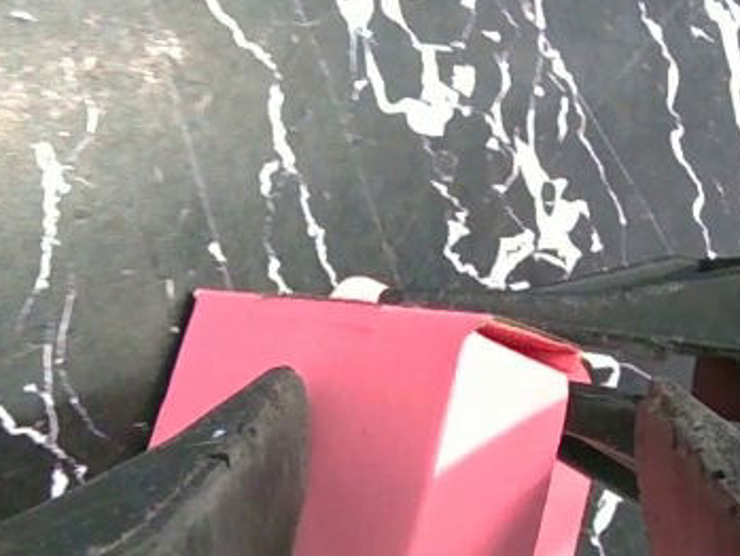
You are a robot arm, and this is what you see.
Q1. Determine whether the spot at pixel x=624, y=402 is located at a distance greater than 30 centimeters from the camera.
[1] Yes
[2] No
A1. 2

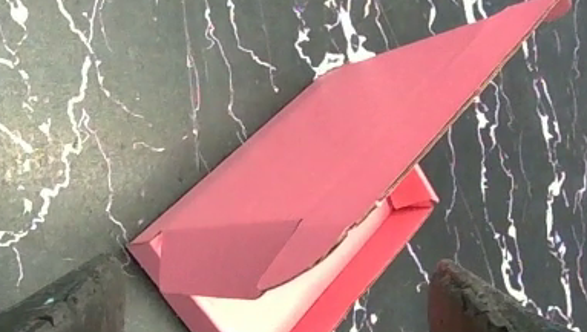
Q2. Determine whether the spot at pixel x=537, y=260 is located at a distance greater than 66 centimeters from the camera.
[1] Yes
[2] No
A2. 2

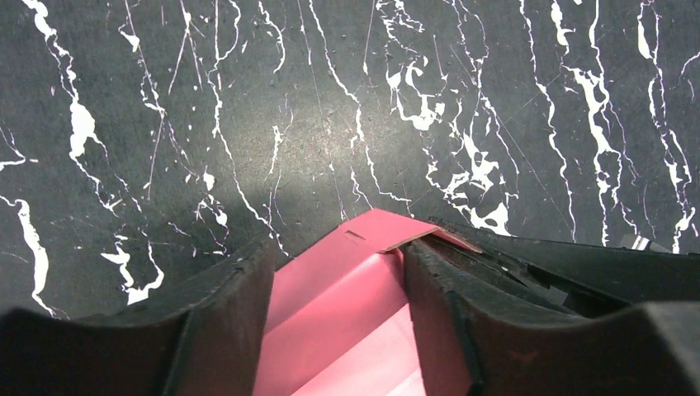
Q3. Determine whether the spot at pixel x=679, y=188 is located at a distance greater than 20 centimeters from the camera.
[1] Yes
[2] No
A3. 1

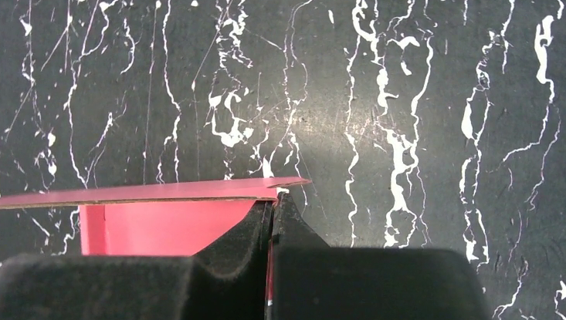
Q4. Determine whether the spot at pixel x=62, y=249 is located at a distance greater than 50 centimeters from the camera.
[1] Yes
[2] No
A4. 2

